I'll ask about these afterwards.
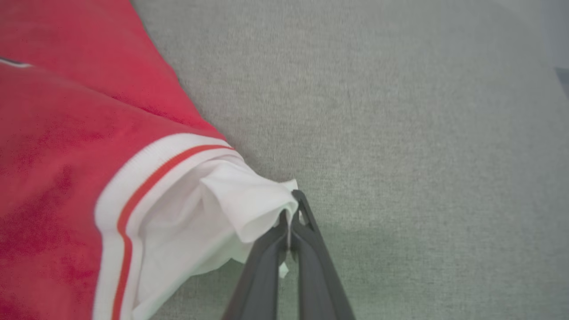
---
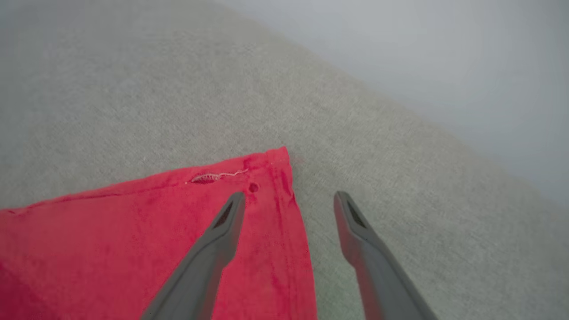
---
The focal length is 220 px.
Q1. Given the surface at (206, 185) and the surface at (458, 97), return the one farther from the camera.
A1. The surface at (458, 97) is further away.

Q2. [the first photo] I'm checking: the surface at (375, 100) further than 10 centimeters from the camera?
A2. Yes.

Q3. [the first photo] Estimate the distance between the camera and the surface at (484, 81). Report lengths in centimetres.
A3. It's roughly 21.2 centimeters from the lens.

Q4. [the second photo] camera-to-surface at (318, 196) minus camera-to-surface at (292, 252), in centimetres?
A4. Roughly 2.4 centimeters farther from the camera.

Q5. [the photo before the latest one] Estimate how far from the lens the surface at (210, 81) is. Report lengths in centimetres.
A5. Roughly 18.0 centimeters.

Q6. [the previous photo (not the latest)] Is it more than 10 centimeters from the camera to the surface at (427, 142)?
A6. Yes.

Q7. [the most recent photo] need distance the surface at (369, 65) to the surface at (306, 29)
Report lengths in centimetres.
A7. About 12.3 centimeters apart.

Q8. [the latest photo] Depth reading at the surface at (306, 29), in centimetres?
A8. It's about 37.3 centimeters away.

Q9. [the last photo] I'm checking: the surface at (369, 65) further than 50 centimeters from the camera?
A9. No.

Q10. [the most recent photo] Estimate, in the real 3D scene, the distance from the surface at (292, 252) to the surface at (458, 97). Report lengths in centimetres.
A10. Somewhere around 33.0 centimeters.

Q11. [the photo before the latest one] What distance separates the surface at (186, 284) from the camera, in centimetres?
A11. About 13.6 centimeters from the camera.

